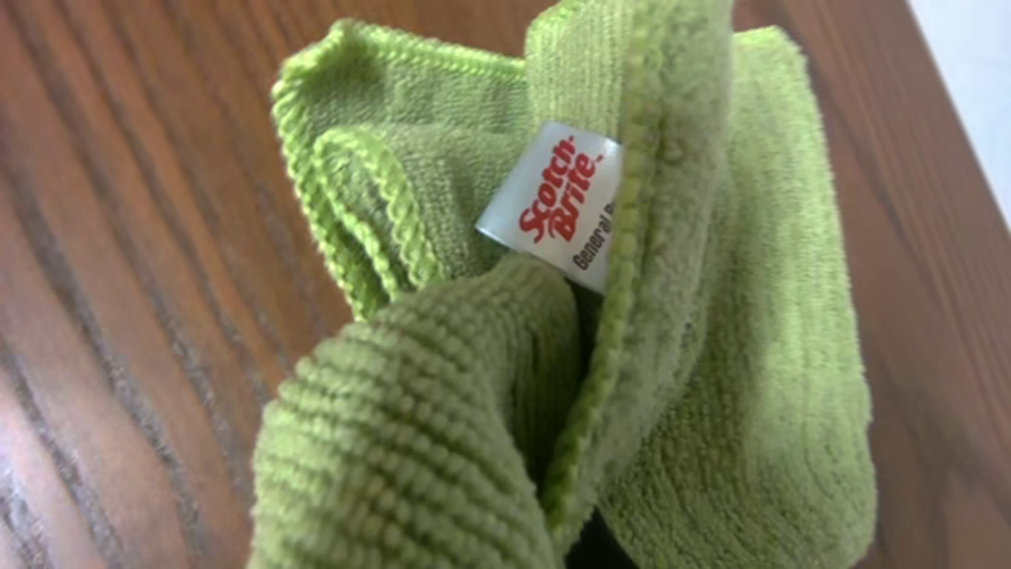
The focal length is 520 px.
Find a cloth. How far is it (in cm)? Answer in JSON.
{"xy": [675, 437], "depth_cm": 10.3}
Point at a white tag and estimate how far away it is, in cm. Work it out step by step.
Pixel: (548, 214)
Endpoints: (541, 256), (602, 136)
Apparent size = √((602 − 541)² + (256 − 136)²) = 135 px
True size ≈ 2.6 cm
Depth = focal length × true size / apparent size = 520 × 2.6 / 135 = 10.0 cm
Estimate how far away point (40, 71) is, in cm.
9.8
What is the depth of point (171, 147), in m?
0.104
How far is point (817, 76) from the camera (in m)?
0.185
